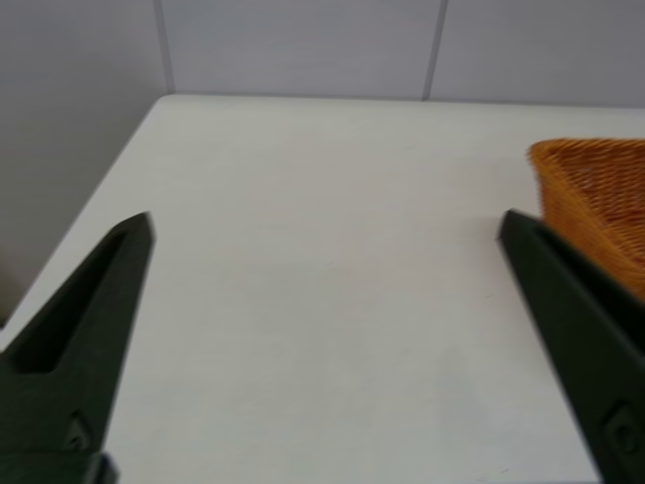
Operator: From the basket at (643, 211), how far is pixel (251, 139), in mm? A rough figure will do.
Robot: 447 mm
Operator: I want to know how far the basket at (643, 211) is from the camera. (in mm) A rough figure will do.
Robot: 488 mm
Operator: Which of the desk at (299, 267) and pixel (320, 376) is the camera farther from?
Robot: the desk at (299, 267)
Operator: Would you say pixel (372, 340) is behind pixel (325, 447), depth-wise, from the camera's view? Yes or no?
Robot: yes
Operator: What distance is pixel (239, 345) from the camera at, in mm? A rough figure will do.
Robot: 349 mm
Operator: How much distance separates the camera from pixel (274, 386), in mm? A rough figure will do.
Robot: 326 mm
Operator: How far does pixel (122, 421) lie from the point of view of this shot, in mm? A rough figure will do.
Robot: 295 mm
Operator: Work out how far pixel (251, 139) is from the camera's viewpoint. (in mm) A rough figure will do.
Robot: 596 mm
